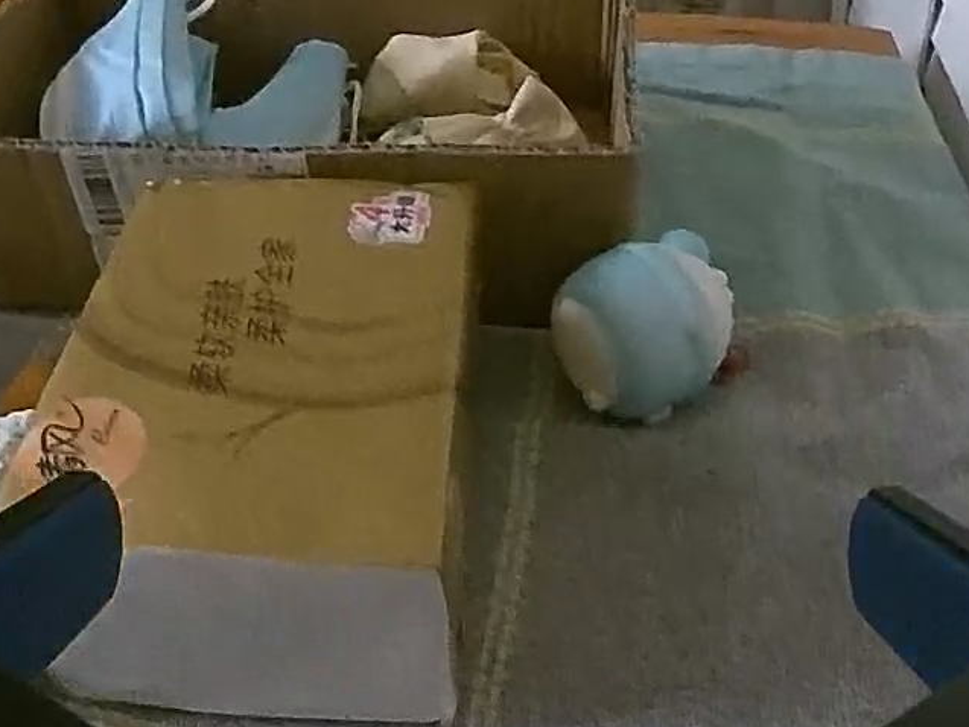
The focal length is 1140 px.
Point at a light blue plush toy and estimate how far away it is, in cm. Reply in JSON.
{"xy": [647, 327], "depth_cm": 29.0}
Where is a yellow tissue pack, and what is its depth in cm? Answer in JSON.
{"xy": [286, 388], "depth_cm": 23.9}
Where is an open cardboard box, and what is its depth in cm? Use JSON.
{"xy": [539, 196], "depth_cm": 31.3}
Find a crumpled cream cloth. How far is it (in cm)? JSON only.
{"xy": [476, 92], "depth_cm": 40.5}
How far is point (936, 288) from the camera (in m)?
0.348
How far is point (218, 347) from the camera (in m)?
0.250
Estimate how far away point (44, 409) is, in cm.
23.6
